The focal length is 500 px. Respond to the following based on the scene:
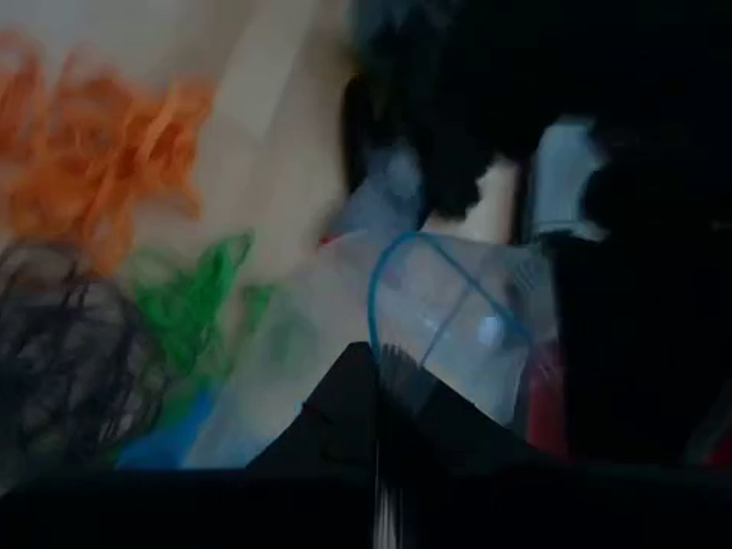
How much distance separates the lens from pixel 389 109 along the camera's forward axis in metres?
0.418

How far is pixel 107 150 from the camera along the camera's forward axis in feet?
0.843

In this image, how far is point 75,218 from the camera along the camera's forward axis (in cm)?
24.2

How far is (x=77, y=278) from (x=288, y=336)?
137 mm

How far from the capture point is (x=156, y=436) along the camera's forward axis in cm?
24.5

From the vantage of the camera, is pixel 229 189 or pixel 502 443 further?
pixel 229 189

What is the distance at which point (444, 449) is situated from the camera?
0.200 feet

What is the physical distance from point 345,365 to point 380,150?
350 millimetres

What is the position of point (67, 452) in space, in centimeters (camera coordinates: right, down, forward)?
(-13.9, 8.3, 21.6)

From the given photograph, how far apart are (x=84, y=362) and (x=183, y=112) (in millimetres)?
157

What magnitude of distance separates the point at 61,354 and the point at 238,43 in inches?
9.60

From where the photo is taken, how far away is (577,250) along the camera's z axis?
0.422ft

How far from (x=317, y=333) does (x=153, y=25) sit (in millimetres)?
229

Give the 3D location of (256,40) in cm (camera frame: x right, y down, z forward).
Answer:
(-8.1, -17.4, 35.9)

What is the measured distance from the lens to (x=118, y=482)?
0.033 metres

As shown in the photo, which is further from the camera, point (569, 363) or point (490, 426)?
point (569, 363)

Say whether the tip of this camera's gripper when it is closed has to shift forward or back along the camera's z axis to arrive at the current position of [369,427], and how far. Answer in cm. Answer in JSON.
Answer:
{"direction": "back", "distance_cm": 4.3}

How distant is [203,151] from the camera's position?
311 mm

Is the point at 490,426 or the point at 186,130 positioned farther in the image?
the point at 186,130

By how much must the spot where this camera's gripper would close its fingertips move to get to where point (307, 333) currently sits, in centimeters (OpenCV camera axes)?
(-4.2, 2.2, 23.2)

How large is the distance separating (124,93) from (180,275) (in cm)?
11.0

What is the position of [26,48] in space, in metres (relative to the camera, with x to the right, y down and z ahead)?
(-0.180, -0.121, 0.246)

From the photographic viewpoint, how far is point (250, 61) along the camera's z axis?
351 millimetres

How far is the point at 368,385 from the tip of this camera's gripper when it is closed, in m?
0.030

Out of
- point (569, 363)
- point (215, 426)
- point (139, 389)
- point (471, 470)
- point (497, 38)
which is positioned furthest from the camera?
point (215, 426)

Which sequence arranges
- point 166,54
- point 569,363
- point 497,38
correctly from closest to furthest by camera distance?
point 497,38 → point 569,363 → point 166,54

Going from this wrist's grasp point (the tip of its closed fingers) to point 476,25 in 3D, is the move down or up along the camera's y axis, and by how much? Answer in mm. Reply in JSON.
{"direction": "up", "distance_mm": 62}
